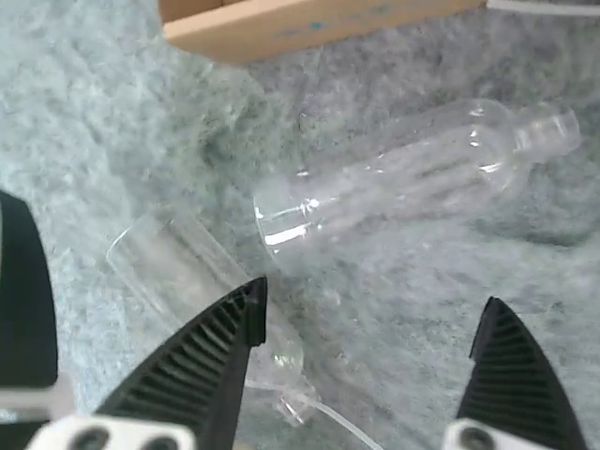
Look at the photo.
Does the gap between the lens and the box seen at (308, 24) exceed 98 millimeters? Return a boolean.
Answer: True
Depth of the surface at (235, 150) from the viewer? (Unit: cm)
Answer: 20.1 centimeters
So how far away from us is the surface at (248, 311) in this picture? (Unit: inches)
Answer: 4.6 inches
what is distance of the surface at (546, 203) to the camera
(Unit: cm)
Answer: 16.7 centimeters
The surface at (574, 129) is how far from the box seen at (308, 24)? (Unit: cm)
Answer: 10.6 centimeters
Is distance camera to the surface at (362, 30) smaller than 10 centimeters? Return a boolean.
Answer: False
